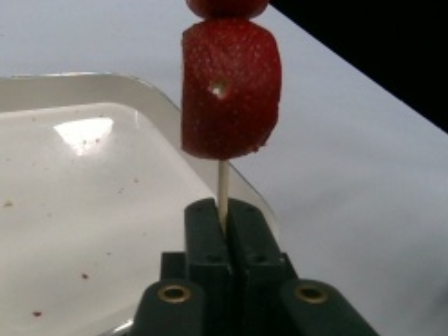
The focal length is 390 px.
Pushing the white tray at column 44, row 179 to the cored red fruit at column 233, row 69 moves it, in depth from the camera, closer
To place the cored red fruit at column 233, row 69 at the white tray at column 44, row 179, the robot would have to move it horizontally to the left in the image.
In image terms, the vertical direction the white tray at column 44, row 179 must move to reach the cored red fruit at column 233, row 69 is up.
